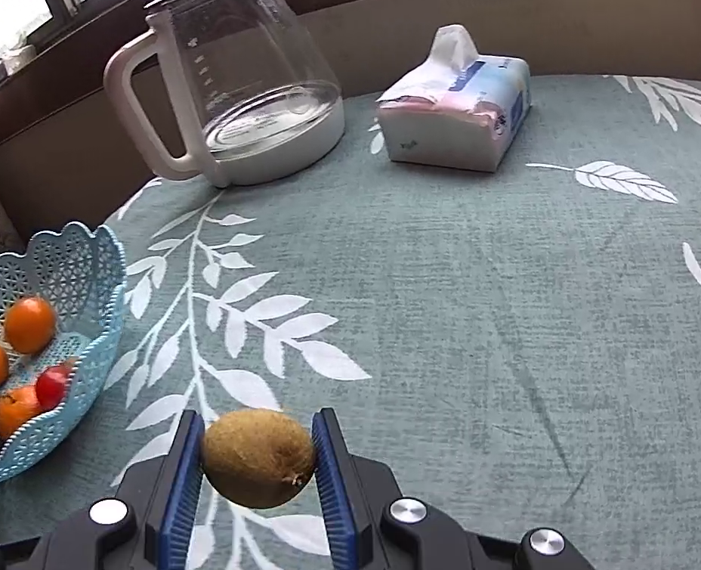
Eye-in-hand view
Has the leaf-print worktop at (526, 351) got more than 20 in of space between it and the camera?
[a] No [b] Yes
[a]

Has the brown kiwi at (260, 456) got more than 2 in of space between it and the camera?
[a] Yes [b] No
[a]

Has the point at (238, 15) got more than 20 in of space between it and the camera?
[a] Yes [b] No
[b]

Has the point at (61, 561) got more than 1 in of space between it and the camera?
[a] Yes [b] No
[a]

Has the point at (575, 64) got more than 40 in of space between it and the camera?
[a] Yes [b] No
[b]

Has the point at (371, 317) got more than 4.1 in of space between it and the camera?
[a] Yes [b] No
[a]

